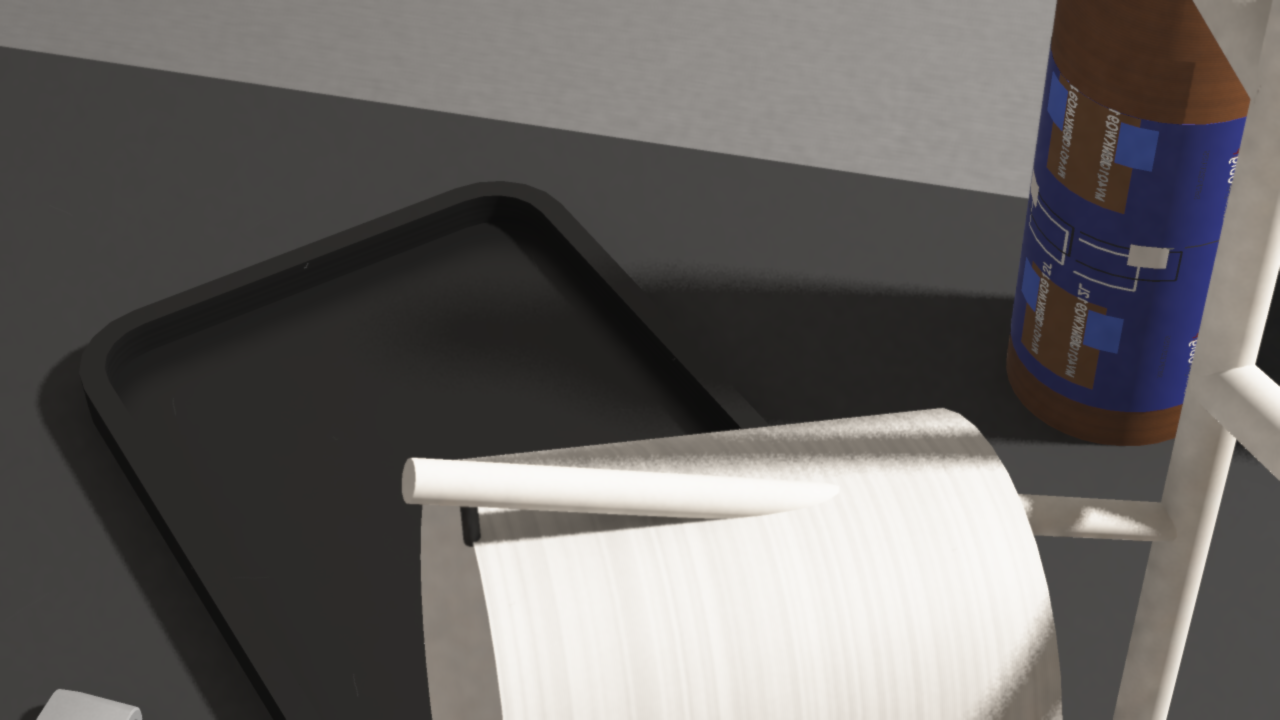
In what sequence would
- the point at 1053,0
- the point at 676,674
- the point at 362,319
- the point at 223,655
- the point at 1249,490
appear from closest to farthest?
the point at 676,674 → the point at 223,655 → the point at 1249,490 → the point at 362,319 → the point at 1053,0

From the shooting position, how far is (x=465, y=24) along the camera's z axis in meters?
2.458

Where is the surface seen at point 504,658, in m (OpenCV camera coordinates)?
(-0.019, 0.042, 0.299)

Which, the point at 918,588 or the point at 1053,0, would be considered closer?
the point at 918,588

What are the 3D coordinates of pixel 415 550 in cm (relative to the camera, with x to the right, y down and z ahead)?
(-6.7, 5.6, 63.2)

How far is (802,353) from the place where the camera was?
697 mm

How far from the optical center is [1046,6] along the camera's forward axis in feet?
8.094

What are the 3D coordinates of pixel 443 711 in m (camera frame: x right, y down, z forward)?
(-0.033, 0.058, 0.355)

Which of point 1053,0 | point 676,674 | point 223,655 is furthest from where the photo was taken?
point 1053,0

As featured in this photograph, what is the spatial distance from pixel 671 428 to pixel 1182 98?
189mm

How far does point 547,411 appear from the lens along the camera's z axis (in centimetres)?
67.4

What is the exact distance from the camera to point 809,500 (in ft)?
1.048

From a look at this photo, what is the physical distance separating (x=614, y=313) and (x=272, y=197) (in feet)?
0.462

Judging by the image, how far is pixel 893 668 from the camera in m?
0.311

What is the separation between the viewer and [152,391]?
26.92 inches

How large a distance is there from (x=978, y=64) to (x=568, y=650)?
84.75 inches

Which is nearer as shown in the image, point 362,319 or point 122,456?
point 122,456

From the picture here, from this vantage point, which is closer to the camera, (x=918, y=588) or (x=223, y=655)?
(x=918, y=588)

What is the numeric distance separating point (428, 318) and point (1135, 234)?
0.770 ft

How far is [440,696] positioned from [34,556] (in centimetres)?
31.6

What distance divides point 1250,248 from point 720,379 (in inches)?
14.48

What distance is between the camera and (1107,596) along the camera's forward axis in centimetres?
61.9

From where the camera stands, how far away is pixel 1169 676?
0.372m
